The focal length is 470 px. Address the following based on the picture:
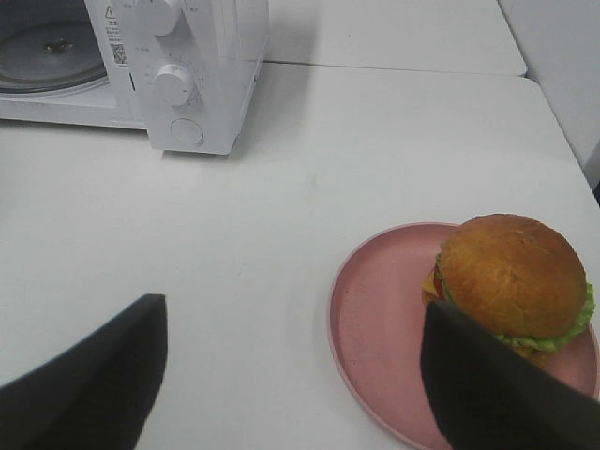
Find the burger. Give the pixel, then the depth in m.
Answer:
[513, 277], 0.294 m

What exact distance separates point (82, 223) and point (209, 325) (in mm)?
183

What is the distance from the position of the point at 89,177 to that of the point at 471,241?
402mm

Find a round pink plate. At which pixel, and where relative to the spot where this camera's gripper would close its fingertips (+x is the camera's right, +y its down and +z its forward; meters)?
(375,310), offset (0.061, 0.053, 0.261)

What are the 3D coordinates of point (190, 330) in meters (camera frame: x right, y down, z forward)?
(-0.089, 0.101, 0.384)

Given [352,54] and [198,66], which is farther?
[352,54]

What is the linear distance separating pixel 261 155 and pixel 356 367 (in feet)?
0.912

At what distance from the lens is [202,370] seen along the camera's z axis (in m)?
0.360

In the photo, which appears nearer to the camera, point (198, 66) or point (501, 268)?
point (501, 268)

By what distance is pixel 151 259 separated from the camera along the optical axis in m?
0.436

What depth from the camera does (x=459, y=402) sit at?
10.1 cm

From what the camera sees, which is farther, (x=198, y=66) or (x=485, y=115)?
(x=485, y=115)

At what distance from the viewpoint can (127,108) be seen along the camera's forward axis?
0.500m

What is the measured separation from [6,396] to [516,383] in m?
0.082

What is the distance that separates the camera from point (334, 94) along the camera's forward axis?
0.630 meters

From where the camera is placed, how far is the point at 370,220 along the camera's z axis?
0.467 meters

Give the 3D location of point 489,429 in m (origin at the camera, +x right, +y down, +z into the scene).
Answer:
(0.036, 0.042, 0.089)

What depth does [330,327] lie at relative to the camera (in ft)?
1.165

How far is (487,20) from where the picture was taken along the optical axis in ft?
2.541
